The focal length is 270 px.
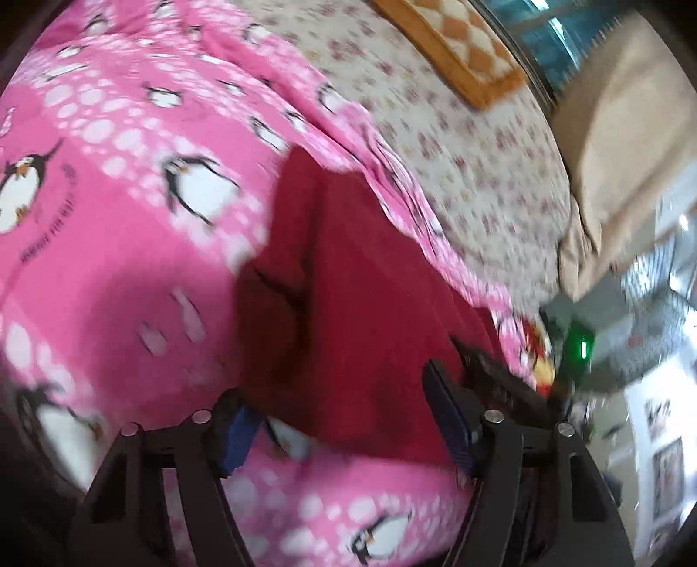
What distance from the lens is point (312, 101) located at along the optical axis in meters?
0.339

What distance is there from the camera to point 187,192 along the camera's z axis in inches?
4.59

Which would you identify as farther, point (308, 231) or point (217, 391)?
point (308, 231)

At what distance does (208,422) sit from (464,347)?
218 mm

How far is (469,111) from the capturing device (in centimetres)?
44.7

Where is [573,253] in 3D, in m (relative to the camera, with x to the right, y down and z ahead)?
(0.777, -0.137, 0.678)

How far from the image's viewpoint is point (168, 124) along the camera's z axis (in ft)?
0.408

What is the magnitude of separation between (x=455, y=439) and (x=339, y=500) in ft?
0.271

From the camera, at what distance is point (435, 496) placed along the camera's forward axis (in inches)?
6.27

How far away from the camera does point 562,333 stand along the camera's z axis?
0.757 m

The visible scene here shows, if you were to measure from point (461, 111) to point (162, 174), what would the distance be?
58.6 centimetres

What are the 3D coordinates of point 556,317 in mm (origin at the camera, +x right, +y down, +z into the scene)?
(842, 99, 847)

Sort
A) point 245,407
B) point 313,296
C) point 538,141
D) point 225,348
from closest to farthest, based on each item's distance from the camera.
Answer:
point 245,407
point 225,348
point 313,296
point 538,141

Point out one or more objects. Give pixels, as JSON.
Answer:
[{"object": "dark red garment", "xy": [349, 305]}, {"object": "pink penguin blanket", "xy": [109, 218]}, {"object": "orange checked cushion", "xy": [458, 52]}]

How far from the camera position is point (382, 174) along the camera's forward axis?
1.429 ft

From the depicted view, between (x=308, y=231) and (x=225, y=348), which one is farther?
(x=308, y=231)

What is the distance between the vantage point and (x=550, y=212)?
60.5 centimetres

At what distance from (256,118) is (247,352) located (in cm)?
24.2
